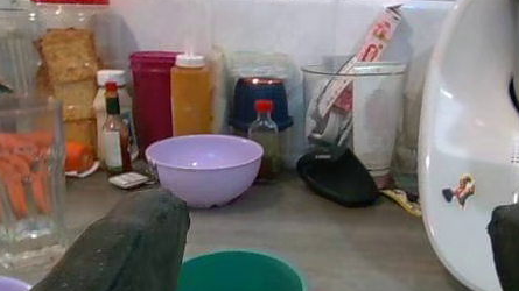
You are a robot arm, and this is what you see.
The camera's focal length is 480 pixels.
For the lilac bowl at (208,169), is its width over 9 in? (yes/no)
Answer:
no
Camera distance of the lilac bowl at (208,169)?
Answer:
About 51.0 cm from the camera.
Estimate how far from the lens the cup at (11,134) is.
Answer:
Close to 37.1 cm.
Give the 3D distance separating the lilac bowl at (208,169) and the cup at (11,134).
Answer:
Estimated: 19.2 cm.
